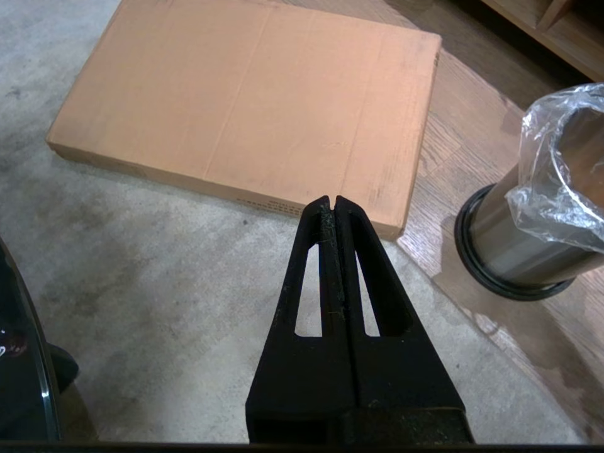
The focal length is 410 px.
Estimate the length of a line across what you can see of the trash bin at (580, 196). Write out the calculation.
Physical size: about 24.7 cm
Opposite edges: (563, 91), (592, 268)
Apparent size = sqrt((592 - 563)^2 + (268 - 91)^2) = 179 px
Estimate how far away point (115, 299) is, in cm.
75.4
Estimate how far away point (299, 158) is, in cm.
76.4
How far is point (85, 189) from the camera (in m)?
0.836
